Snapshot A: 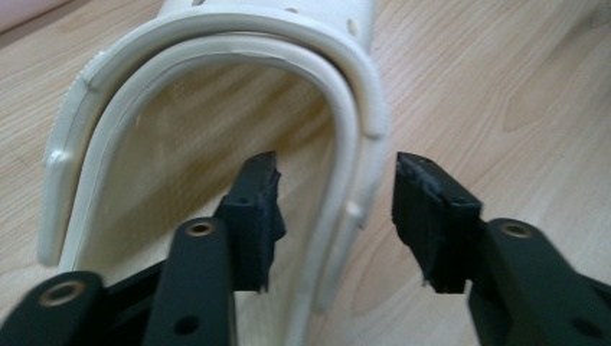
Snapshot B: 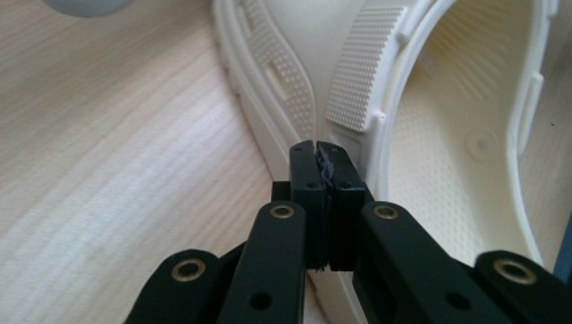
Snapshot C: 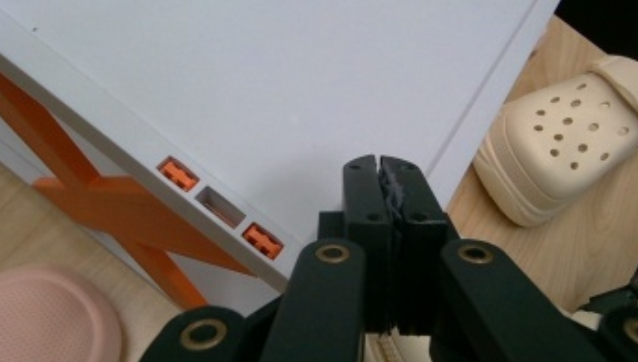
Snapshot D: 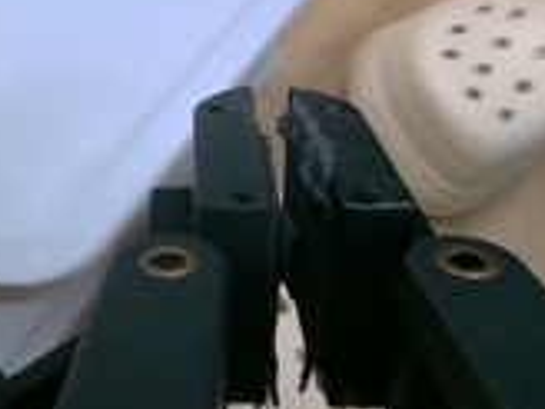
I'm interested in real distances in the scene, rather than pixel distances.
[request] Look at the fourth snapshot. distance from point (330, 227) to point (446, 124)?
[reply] 277 millimeters
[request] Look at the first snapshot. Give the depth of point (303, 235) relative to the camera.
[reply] 161 millimeters
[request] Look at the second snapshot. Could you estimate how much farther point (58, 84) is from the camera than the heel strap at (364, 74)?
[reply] 42 millimeters
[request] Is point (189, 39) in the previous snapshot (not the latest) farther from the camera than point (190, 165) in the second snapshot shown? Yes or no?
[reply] No
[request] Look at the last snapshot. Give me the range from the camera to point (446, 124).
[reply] 345 millimeters
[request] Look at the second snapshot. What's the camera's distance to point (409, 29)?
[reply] 91 millimeters
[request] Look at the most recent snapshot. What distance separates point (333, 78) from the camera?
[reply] 405 millimeters
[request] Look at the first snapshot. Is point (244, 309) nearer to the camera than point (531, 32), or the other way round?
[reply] Point (244, 309)
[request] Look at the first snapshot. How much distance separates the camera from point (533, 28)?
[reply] 228 millimeters
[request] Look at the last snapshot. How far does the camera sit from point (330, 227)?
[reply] 81 millimeters
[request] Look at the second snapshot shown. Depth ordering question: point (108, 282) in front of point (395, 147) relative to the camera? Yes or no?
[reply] Yes
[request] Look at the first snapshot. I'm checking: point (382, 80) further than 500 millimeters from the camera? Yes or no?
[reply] No
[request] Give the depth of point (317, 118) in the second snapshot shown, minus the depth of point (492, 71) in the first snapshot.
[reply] -92 millimeters
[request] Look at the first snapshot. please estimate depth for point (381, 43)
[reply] 205 millimeters
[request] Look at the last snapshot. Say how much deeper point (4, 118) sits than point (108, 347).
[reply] 78 millimeters
